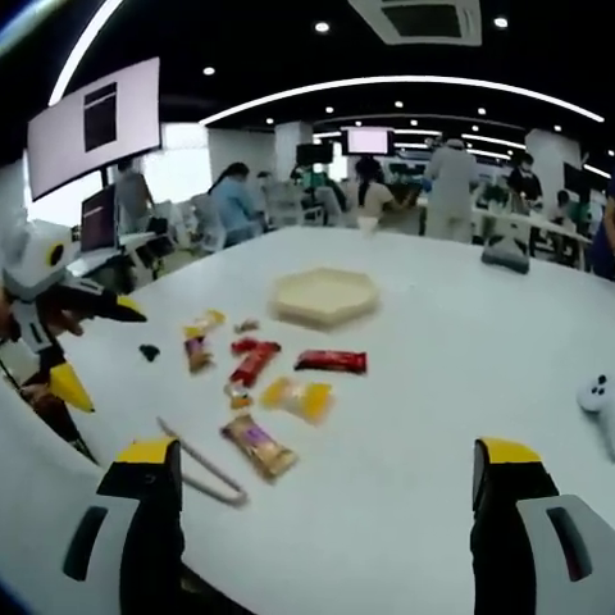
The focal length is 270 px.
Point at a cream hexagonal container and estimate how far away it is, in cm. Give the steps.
Position in the image: (324, 296)
Edges: (272, 298), (378, 298)
Apparent size = 378 - 272 = 106 px
Actual size ≈ 19.5 cm
Distance from the camera = focal length * actual size / apparent size = 270 * 19.5 / 106 = 49.7 cm
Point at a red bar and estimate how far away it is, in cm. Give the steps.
Position in the image: (329, 361)
Edges: (298, 358), (367, 364)
Apparent size = sqrt((367 - 298)^2 + (364 - 358)^2) = 69 px
Actual size ≈ 9.1 cm
Distance from the camera = focal length * actual size / apparent size = 270 * 9.1 / 69 = 35.6 cm
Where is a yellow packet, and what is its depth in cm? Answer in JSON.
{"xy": [297, 399], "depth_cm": 28.5}
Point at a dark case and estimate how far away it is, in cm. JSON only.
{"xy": [506, 254], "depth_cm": 69.8}
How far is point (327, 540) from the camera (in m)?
0.161
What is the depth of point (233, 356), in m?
0.381
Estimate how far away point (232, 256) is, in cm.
86.4
